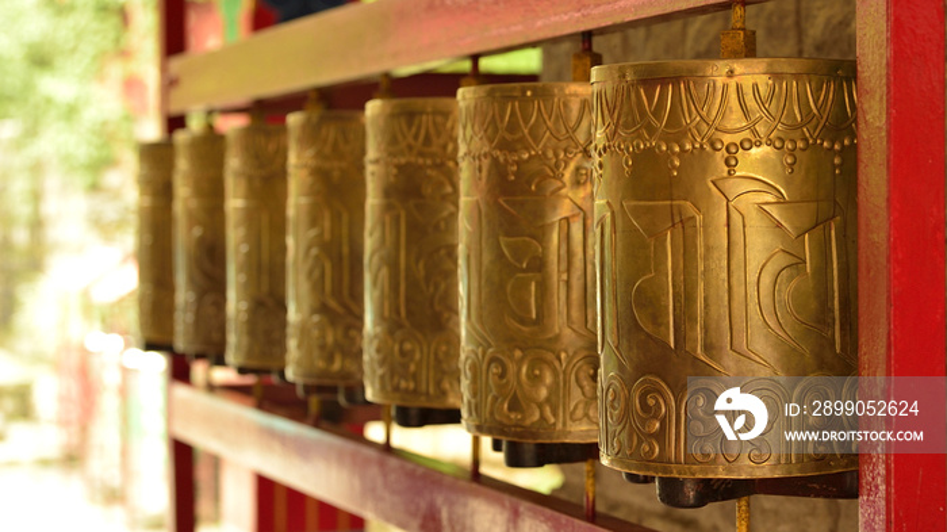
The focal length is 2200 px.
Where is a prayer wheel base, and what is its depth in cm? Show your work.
Location: (750, 488)
Edges: (625, 479), (855, 485)
Apparent size = √((855 - 625)² + (485 - 479)²) = 230 px
Actual size ≈ 20.5 cm
Depth = focal length × actual size / apparent size = 2200 × 20.5 / 230 = 196.1 cm
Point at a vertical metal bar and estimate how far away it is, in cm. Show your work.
Location: (590, 490)
Edges: (590, 459), (590, 521)
Apparent size = 521 - 459 = 62 px
Actual size ≈ 6.3 cm
Depth = focal length × actual size / apparent size = 2200 × 6.3 / 62 = 223.5 cm
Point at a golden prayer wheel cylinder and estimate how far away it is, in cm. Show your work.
Location: (719, 249)
Edges: (698, 477), (739, 62)
Apparent size = √((739 - 698)² + (477 - 62)²) = 417 px
Actual size ≈ 36.0 cm
Depth = focal length × actual size / apparent size = 2200 × 36.0 / 417 = 189.9 cm
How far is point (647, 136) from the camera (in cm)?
192.9
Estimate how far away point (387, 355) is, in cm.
242.5
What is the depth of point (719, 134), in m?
1.894
